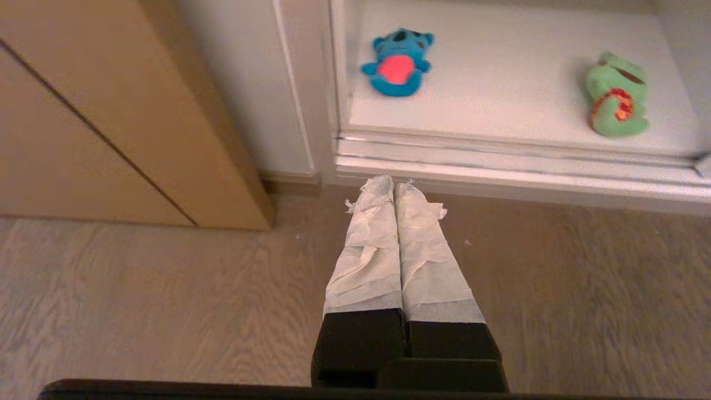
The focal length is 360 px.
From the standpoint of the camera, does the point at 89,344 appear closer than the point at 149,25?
No

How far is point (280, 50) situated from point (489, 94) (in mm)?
519

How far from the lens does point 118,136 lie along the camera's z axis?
0.456 m

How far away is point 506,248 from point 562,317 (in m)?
0.161

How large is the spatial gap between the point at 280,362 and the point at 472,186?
1.670 ft

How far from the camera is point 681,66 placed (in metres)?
0.822

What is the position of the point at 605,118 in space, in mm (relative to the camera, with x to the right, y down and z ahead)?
(497, -172, 713)

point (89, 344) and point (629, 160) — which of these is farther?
point (629, 160)

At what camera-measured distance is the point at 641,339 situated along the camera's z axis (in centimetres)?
66.1

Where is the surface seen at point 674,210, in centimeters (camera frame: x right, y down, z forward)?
(67.6, 1.2, 75.8)

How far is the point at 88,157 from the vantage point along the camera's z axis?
0.506m

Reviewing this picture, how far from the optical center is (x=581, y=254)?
2.386ft

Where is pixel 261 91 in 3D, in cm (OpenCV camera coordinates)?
(-13.8, -16.5, 52.6)

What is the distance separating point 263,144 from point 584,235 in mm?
670

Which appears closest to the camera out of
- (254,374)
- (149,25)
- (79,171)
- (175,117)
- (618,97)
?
(149,25)

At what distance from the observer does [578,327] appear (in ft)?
2.195

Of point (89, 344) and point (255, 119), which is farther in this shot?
point (89, 344)

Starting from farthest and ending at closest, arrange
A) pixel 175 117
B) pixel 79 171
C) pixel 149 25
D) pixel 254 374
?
pixel 254 374, pixel 79 171, pixel 175 117, pixel 149 25

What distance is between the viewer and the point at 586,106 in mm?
784

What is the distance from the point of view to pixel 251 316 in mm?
675

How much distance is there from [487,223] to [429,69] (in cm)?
34.6

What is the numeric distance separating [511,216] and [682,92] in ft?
1.610

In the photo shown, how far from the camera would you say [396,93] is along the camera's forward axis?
767 mm
